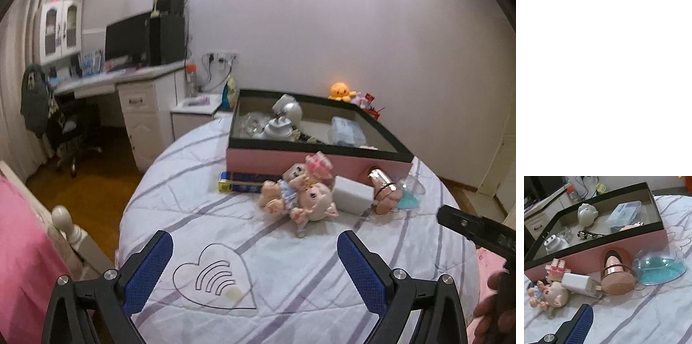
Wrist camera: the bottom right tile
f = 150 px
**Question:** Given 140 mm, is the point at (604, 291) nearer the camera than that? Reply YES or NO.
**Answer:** NO

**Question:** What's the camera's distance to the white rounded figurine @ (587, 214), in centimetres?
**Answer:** 38 cm

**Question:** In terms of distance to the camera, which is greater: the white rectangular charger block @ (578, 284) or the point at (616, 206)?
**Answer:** the point at (616, 206)

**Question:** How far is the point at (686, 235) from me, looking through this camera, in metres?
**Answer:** 0.24 m

